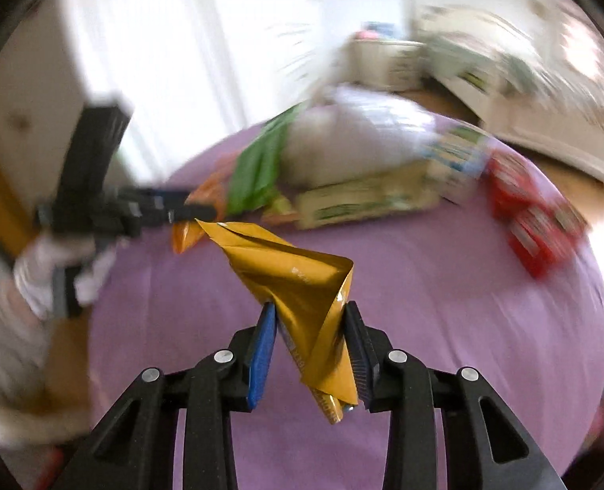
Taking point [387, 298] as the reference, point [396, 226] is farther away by two inches.
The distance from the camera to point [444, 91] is seventy-five inches.
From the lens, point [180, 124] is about nineteen inches away.
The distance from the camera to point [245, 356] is three inches.
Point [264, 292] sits five inches from the camera.
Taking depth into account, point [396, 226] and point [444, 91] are one hundred seven inches apart.
